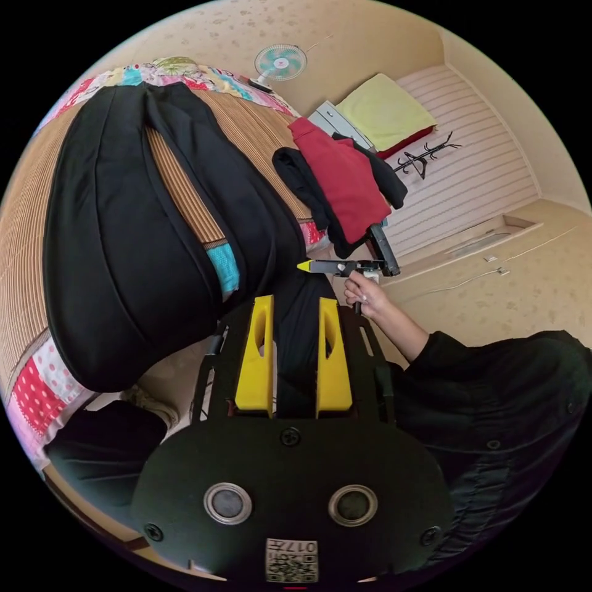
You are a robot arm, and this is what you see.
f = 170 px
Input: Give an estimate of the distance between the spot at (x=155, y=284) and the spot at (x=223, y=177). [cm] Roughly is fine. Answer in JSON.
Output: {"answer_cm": 20}
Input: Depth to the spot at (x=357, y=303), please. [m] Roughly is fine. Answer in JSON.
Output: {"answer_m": 0.33}
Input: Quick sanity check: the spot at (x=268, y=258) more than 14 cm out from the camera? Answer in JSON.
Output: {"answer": true}
